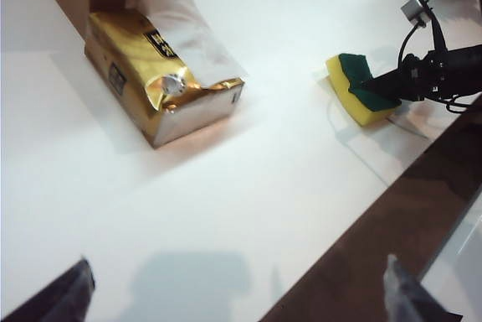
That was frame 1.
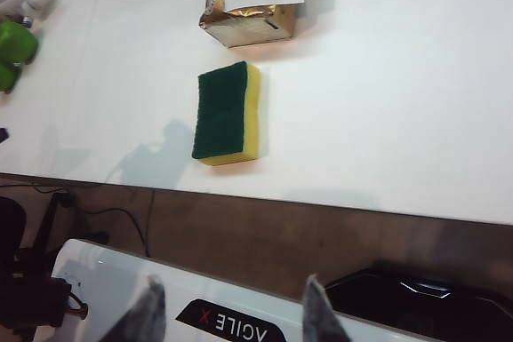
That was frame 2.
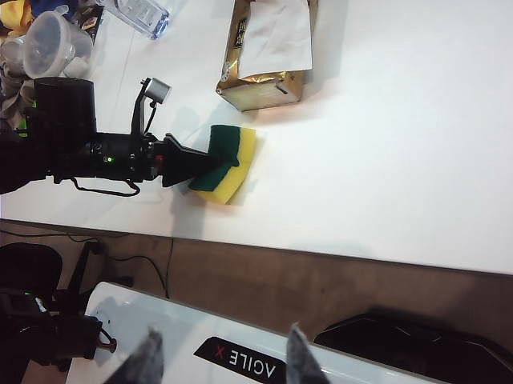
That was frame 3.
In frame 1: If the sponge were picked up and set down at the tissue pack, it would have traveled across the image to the left.
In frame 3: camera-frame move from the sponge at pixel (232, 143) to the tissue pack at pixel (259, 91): 3.4 cm right, 5.7 cm up and 3.0 cm back
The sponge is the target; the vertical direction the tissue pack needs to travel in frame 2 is down.
